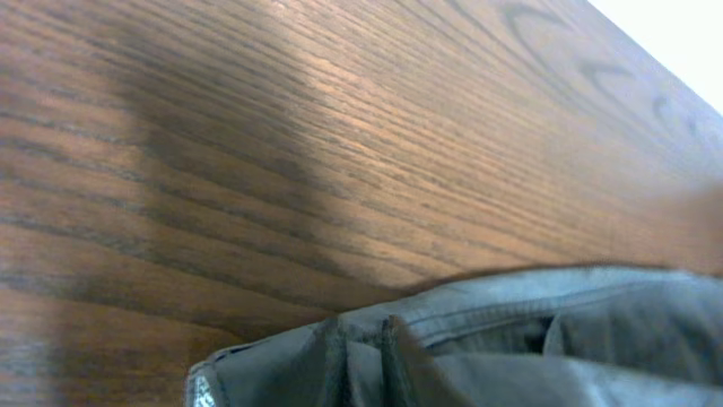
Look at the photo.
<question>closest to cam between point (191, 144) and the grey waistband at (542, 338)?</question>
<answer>point (191, 144)</answer>
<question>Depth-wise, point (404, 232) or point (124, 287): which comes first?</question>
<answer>point (124, 287)</answer>
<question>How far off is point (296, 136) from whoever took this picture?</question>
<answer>~15.4 cm</answer>
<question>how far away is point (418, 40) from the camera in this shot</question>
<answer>~21.2 cm</answer>
